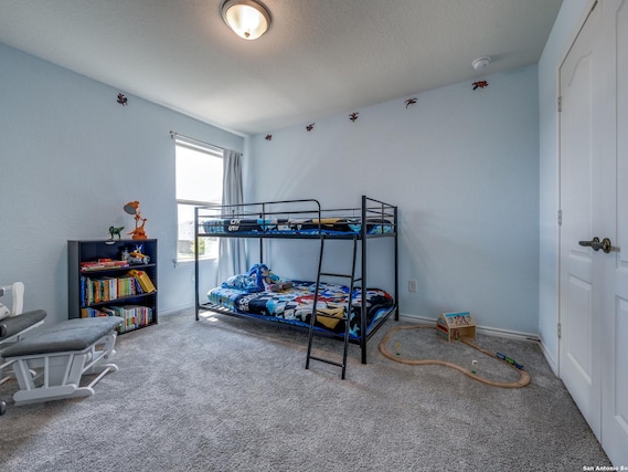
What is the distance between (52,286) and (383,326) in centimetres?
324

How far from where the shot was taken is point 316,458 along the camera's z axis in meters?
1.26

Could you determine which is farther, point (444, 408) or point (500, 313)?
point (500, 313)

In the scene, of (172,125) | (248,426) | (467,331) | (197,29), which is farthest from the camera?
(172,125)

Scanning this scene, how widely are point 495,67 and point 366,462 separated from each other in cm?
328

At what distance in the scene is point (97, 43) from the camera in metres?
2.27

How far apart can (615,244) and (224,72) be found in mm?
3109

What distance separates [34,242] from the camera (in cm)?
251

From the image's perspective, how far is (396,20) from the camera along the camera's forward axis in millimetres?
1933

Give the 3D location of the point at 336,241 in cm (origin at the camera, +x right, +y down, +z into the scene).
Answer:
(30, 7, 349)

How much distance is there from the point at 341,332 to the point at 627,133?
1985 millimetres

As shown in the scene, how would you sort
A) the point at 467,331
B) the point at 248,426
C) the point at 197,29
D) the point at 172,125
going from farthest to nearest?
the point at 172,125 > the point at 467,331 > the point at 197,29 > the point at 248,426

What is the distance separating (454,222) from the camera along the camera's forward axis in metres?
2.79

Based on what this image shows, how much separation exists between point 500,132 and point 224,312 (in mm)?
3388

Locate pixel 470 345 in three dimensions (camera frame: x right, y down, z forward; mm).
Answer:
(1408, 976, 2347)

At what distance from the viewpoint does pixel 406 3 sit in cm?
179

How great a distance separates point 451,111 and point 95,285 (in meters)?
3.99

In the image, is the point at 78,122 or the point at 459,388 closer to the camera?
the point at 459,388

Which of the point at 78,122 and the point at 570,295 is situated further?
the point at 78,122

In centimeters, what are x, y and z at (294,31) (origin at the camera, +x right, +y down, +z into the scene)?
(-14, -156, 206)

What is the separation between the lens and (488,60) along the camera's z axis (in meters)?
2.34

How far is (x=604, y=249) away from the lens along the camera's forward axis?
1.19m

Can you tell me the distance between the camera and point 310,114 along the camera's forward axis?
140 inches
